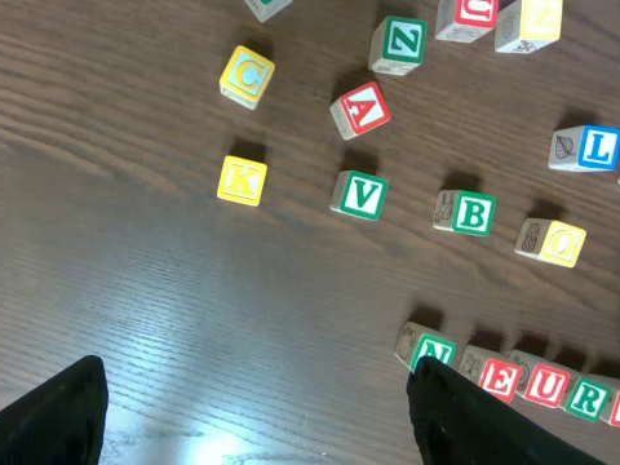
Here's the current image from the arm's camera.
Operator: Estimate the distance from the camera to the yellow block at (244, 172). A rough figure will do.
Robot: About 12 in
Operator: How wide does the hand have to open to take the yellow block at (244, 172)? A rough figure will do.
Robot: About 1 in
Operator: What's the spatial distance between the small wooden cube at (399, 36) and the red-lettered cube at (359, 110)? A rough figure will do.
Robot: About 2 in
Operator: Measure how far the yellow block at (244, 172) and the yellow cube at (249, 70) are from each other. A rough figure will do.
Robot: About 3 in
